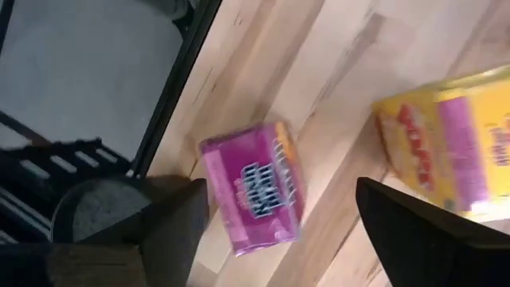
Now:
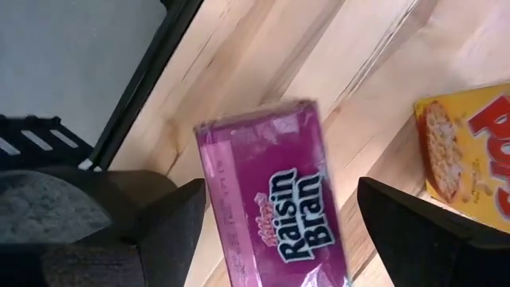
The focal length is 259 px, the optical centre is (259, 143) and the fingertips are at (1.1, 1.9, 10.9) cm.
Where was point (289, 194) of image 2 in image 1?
[254, 177]
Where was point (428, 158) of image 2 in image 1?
[385, 146]
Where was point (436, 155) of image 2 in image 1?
[388, 143]
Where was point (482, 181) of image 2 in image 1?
[407, 160]
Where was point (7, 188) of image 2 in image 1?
[85, 193]
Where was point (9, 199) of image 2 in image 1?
[88, 200]
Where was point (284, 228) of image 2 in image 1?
[253, 197]
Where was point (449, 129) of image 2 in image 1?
[390, 124]
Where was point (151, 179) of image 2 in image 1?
[175, 180]
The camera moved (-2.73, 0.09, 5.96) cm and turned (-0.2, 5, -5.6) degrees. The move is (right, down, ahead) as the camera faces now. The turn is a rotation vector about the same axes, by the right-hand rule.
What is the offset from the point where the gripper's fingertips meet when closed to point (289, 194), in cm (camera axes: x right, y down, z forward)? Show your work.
In image 1: (254, 177)
Lens distortion: small
Corrected for the turn = (254, 177) rotated by (0.2, -5, 5.6) degrees = (228, 175)
Shift in x = 228 - 289 = -61 px
Pixels from centre = 228 - 259 = -31 px
Depth = (focal length * move right - pixels from centre * move ahead) / shift = (259 * (-2.73) - (-31) * 5.96) / (-61) = (-707.07 - (-184.76)) / (-61) = -522.31 / (-61) = 8.6 cm
Right of the camera = (x - centre x) * depth / focal length = (289 - 259) * 8.6 / 259 = 1.0 cm
Down from the camera = (y - centre y) * depth / focal length = (194 - 143) * 8.6 / 259 = 1.7 cm
From the fingertips = (right, down, depth) - fingertips = (1.0, 1.7, 8.6) - (1.1, 1.9, 10.9) = (-0.1, -0.2, -2.3) cm
Between the fingers? yes
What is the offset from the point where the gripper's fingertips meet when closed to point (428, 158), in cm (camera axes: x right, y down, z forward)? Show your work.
In image 1: (385, 146)
Lens distortion: small
Corrected for the turn = (385, 146) rotated by (0.2, -5, 5.6) degrees = (357, 156)
Shift in x = 357 - 428 = -71 px
Pixels from centre = 357 - 259 = 98 px
Depth = (focal length * move right - pixels from centre * move ahead) / shift = (259 * (-2.73) - 98 * 5.96) / (-71) = (-707.07 - 584.08) / (-71) = -1291.15 / (-71) = 18.2 cm
Right of the camera = (x - centre x) * depth / focal length = (428 - 259) * 18.2 / 259 = 11.9 cm
Down from the camera = (y - centre y) * depth / focal length = (158 - 143) * 18.2 / 259 = 1.1 cm
From the fingertips = (right, down, depth) - fingertips = (11.9, 1.1, 18.2) - (1.1, 1.9, 10.9) = (10.8, -0.8, 7.3) cm
Between the fingers? no
